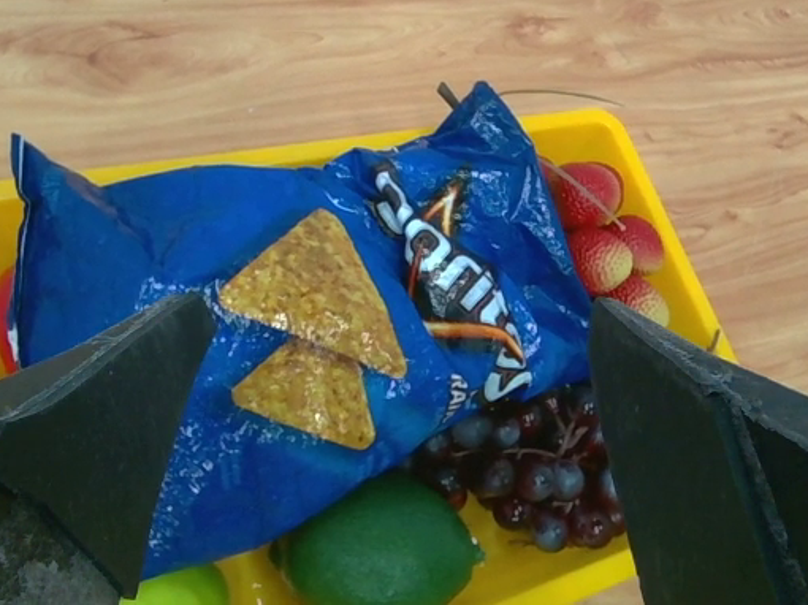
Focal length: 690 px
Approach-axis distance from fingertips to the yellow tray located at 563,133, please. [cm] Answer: 23.0 centimetres
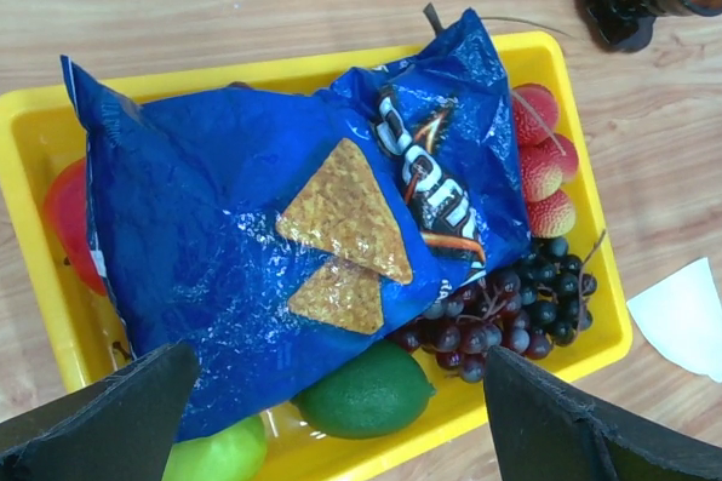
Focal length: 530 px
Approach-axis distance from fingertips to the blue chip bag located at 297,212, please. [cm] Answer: 9.2 centimetres
